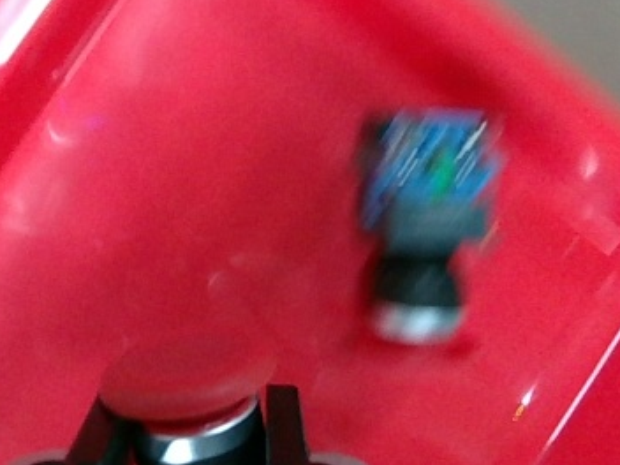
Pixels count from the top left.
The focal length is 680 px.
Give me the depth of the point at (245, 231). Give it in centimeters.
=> 21.9 centimeters
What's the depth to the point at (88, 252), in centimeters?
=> 20.6 centimeters
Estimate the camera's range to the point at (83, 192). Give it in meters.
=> 0.202 meters
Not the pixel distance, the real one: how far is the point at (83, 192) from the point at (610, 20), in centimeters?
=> 19.1 centimeters
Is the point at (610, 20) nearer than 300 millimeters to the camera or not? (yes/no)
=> Yes
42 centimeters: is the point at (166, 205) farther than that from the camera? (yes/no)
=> No
